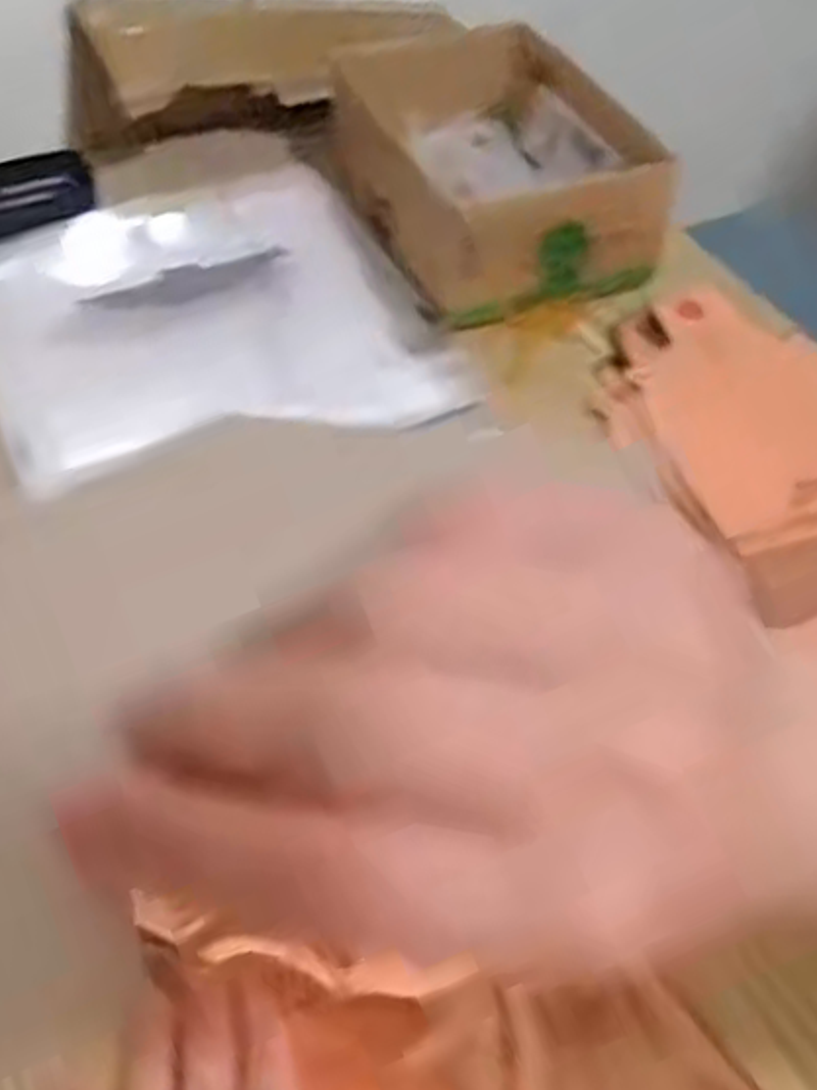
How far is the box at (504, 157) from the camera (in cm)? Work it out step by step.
Endpoints: (336, 171), (678, 171)
Actual size ≈ 18.5 cm
Size in the image = 678 - 336 = 342 px
Focal length ≈ 1230 px
Distance = focal length × actual size / size in the image = 1230 × 18.5 / 342 = 66.5 cm
